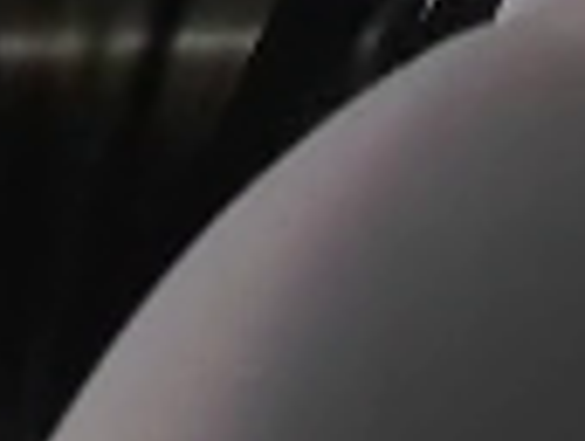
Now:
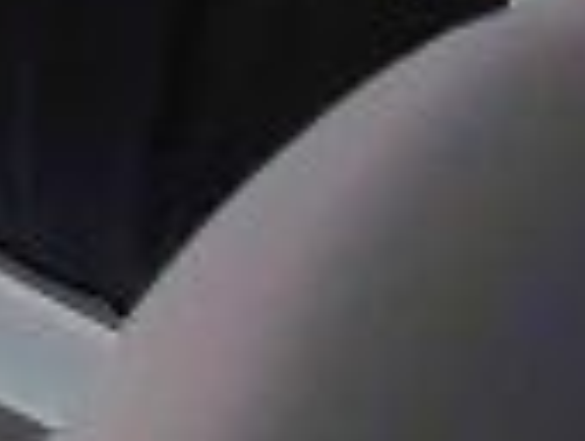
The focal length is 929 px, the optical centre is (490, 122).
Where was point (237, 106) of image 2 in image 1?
[72, 297]
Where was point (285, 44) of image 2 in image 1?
[113, 226]
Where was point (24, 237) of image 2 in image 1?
out of view
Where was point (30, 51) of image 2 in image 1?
out of view
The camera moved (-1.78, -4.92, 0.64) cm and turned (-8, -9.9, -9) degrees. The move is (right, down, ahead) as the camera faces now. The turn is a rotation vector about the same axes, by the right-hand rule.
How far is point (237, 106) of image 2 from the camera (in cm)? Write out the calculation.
In image 1: (72, 297)
Lens distortion: too large to triangulate
Depth by eye: about 164.7 cm
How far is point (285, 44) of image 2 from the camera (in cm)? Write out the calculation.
In image 1: (113, 226)
Lens distortion: too large to triangulate
Depth by eye: about 161.6 cm
